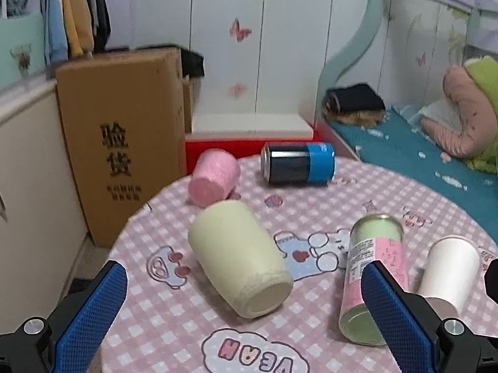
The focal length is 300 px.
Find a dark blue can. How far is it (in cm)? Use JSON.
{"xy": [296, 163], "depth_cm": 45.6}
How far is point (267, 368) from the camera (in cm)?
22.4
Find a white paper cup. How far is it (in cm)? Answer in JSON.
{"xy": [447, 271], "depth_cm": 24.5}
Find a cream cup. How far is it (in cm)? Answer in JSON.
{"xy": [238, 264], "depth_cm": 25.6}
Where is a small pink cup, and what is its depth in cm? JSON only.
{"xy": [213, 176], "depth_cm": 40.8}
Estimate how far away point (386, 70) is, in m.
1.693
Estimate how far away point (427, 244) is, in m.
0.360
